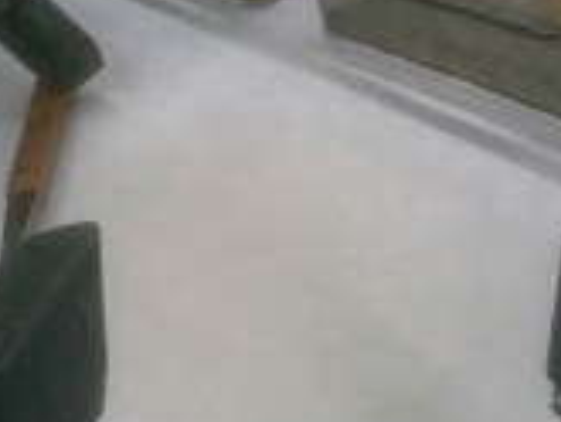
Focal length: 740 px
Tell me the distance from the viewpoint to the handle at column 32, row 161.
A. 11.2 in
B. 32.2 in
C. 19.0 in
A.

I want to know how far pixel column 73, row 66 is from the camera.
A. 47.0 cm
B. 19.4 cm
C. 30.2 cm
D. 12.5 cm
C.

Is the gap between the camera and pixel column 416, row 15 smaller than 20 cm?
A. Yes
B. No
B.

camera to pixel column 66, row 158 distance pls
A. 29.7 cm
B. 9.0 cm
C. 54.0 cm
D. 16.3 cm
A.

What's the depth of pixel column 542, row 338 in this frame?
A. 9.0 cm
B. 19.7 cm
B.

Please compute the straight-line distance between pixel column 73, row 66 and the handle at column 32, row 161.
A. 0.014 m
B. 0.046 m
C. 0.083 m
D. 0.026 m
B.

